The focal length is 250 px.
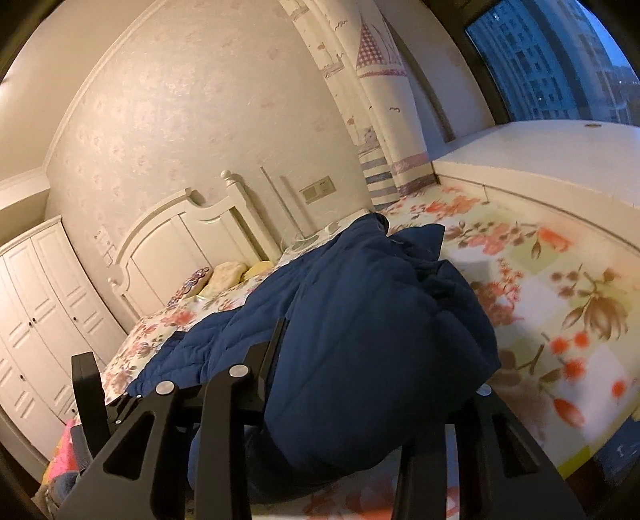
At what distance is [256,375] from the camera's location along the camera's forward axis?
0.080 meters

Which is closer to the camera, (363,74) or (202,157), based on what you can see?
(363,74)

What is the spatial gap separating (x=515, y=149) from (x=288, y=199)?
3.758ft

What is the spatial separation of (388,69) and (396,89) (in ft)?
0.185

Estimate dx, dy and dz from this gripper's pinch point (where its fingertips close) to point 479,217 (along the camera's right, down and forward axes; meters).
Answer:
(0.253, -0.114, 0.206)

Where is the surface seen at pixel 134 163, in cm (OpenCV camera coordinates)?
(-129.4, -70.2, 122.9)

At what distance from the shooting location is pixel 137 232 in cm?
137.7

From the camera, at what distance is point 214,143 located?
46.79 inches

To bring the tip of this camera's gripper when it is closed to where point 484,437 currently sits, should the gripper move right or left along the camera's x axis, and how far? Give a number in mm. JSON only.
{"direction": "right", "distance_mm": 44}

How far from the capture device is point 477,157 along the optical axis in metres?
0.383

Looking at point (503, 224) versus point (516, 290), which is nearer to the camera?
point (516, 290)

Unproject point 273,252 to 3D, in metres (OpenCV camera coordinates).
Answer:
(-0.274, -0.071, 1.383)

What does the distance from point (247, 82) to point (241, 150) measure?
1.339 ft

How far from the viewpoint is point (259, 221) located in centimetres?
133.6

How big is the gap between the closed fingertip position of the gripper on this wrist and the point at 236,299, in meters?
0.517

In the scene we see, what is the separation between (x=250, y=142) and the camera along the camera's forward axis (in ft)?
3.899

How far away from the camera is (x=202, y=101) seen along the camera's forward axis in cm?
107.9

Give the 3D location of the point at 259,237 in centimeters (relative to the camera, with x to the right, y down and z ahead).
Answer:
(-35.1, -15.1, 135.5)

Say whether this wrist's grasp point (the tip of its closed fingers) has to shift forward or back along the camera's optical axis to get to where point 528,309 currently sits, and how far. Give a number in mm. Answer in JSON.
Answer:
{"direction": "forward", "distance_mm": 34}

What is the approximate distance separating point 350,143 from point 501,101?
0.793m

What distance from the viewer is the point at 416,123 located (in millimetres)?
484

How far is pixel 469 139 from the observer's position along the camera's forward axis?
570mm

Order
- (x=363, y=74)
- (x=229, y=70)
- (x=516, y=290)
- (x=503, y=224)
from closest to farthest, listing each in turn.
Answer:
(x=516, y=290), (x=503, y=224), (x=363, y=74), (x=229, y=70)

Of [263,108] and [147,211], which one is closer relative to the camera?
[263,108]

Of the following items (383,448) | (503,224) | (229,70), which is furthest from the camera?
(229,70)

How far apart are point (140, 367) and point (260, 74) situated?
1.417 m

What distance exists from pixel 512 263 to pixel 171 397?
1.020 ft
